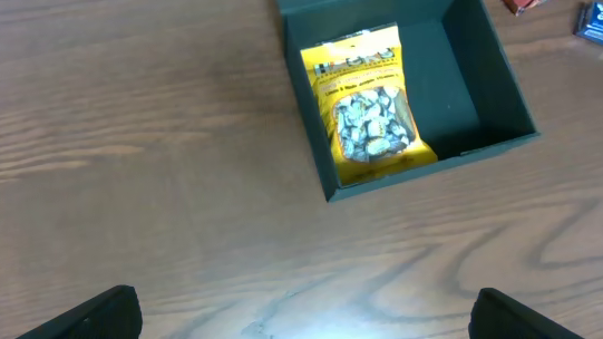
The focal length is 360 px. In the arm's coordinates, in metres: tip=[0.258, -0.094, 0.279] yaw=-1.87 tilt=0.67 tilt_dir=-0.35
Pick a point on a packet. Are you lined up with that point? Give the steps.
Packet: pixel (365, 109)
Where the gripper would land if lowered straight down: (289, 270)
Error right in the image ≈ 0.075 m
Error up in the image ≈ 0.164 m
Image right, in the arm's axes = (cos(yaw), sin(yaw)) = (cos(-1.87), sin(-1.87)) = (-0.295, -0.956)
Image up, in the arm's axes = (-sin(yaw), cos(yaw)) = (0.956, -0.295)
Move = error right × image right + error up × image up = 0.075 × (-0.295, -0.956) + 0.164 × (0.956, -0.295) = (0.135, -0.120) m
Target = tip + move = (0.258, -0.094) + (0.135, -0.120) = (0.393, -0.214) m
Length of the move = √(0.135² + (-0.120)²) = 0.181 m
Lined up (within 0.02 m)? 0.181 ≥ 0.02, so no
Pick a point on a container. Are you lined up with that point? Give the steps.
Container: pixel (456, 89)
Where the gripper would land if lowered straight down: (289, 270)
Error right in the image ≈ 0.190 m
Error up in the image ≈ 0.205 m
Image right, in the arm's axes = (cos(yaw), sin(yaw)) = (cos(-1.87), sin(-1.87)) = (-0.295, -0.956)
Image up, in the arm's axes = (-sin(yaw), cos(yaw)) = (0.956, -0.295)
Move = error right × image right + error up × image up = 0.190 × (-0.295, -0.956) + 0.205 × (0.956, -0.295) = (0.140, -0.242) m
Target = tip + move = (0.258, -0.094) + (0.140, -0.242) = (0.398, -0.336) m
Length of the move = √(0.140² + (-0.242)²) = 0.280 m
Lined up (within 0.02 m)? 0.280 ≥ 0.02, so no
